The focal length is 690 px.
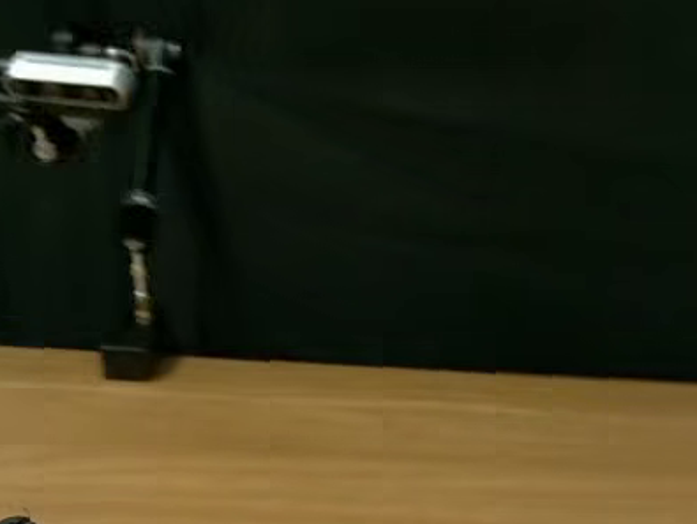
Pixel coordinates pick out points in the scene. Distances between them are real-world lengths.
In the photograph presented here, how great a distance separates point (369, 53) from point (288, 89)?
0.276 ft

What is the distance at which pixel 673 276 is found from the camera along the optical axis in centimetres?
68.5

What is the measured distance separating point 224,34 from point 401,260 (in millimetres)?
276

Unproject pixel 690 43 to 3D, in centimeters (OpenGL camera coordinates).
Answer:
(30.6, 19.6, -61.1)

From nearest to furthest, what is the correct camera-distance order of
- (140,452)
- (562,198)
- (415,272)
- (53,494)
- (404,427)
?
(53,494) < (140,452) < (404,427) < (562,198) < (415,272)

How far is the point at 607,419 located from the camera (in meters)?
0.574

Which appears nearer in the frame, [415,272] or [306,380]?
[306,380]

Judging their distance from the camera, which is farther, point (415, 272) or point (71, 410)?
point (415, 272)

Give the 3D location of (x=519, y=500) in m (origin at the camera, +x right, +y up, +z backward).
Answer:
(0.123, -0.171, -0.477)

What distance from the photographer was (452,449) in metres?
0.532

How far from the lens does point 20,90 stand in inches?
19.12

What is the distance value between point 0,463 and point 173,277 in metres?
0.288

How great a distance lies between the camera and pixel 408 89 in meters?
0.654

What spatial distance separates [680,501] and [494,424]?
0.152 meters

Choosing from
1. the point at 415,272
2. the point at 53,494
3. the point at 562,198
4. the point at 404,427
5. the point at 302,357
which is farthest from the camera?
the point at 302,357

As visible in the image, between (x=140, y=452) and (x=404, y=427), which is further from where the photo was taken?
(x=404, y=427)

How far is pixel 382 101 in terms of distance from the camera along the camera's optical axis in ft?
2.169

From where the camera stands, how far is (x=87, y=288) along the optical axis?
0.745m

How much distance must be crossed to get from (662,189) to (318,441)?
40.9cm

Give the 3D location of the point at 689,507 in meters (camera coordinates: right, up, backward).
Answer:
(0.245, -0.177, -0.472)

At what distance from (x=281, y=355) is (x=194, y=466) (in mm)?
270

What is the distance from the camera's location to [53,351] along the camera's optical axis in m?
0.657

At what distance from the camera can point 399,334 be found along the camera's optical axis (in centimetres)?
74.2
